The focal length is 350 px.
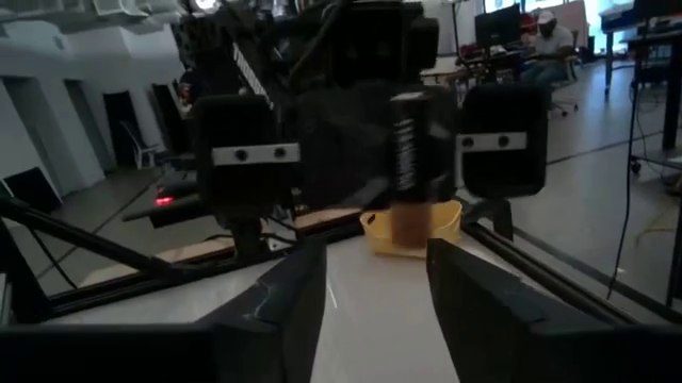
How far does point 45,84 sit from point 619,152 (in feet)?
23.325

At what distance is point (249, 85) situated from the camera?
14.18 inches

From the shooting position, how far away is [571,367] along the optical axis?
50 mm

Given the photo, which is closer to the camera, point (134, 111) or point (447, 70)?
point (447, 70)

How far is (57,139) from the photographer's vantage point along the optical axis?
5030 mm

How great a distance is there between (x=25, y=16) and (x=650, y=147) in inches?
280.41

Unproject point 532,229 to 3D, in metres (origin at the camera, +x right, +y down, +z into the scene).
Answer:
(1.205, 0.231, 2.196)

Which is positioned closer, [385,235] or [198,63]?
[198,63]

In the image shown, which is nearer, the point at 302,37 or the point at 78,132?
the point at 302,37

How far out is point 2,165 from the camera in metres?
4.382

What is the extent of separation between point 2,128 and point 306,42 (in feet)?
20.202

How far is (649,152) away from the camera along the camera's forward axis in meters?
2.759

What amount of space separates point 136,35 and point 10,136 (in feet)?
7.091

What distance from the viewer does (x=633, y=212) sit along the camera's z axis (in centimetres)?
213.7

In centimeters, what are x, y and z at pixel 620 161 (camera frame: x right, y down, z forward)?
(236.4, -27.3, 291.9)

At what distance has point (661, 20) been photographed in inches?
90.11

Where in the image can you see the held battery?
(410, 160)

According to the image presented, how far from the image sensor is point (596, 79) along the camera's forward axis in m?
5.115
